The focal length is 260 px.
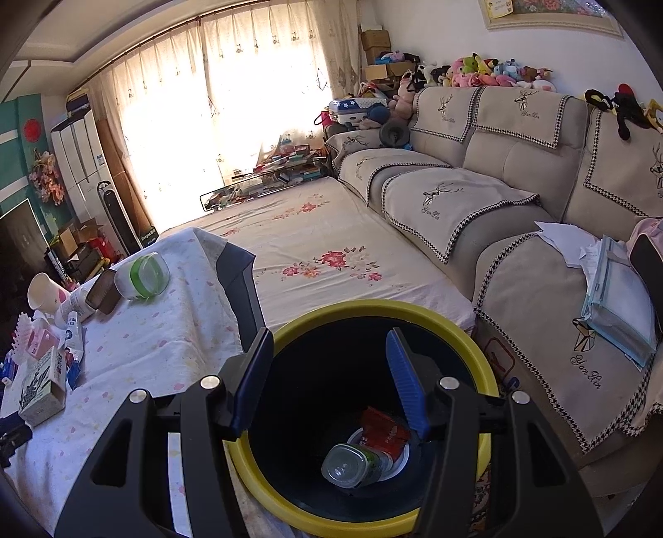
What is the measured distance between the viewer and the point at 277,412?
0.239 metres

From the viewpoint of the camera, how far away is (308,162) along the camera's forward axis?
7.580 ft

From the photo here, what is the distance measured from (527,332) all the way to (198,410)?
2.325ft

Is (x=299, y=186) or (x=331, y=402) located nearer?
(x=331, y=402)

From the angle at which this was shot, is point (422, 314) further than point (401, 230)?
No

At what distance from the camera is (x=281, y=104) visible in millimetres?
2186

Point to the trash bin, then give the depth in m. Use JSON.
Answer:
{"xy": [413, 311], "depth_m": 0.247}

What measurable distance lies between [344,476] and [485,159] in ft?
4.828

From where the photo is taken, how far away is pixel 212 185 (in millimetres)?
2442

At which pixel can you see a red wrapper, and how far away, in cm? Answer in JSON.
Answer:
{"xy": [382, 432], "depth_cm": 29.2}

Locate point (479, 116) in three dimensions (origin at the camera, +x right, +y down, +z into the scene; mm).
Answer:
(867, -897, 1082)

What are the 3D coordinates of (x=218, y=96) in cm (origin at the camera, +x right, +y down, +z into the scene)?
(-111.7, -176.7, 194.9)

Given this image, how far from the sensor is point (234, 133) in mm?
2235

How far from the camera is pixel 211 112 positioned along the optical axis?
202.5cm

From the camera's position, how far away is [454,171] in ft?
3.520

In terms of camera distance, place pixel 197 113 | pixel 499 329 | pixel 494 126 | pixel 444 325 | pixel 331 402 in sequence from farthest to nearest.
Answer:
pixel 197 113 → pixel 494 126 → pixel 499 329 → pixel 331 402 → pixel 444 325

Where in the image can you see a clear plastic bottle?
(352,463)

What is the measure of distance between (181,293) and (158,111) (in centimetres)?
276.6

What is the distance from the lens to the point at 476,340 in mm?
807

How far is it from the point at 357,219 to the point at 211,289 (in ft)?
4.170
